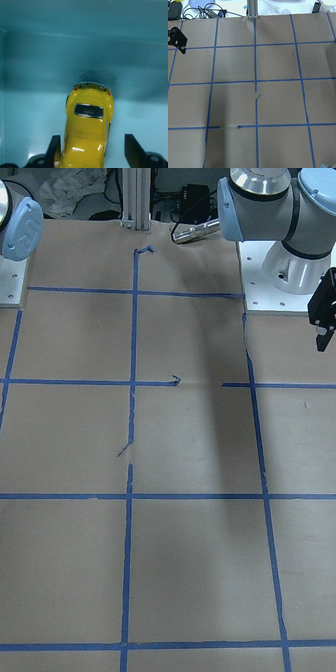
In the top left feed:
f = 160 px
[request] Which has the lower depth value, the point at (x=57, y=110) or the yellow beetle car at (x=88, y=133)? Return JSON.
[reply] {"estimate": "yellow beetle car at (x=88, y=133)"}
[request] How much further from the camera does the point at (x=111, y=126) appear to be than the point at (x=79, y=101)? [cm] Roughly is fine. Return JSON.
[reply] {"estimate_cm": 4}
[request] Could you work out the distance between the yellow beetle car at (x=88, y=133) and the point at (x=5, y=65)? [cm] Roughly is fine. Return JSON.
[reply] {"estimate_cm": 12}
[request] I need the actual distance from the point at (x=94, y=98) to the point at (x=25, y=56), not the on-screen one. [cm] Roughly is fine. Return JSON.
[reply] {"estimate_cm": 9}
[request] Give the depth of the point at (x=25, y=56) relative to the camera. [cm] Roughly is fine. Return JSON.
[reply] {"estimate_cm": 17}
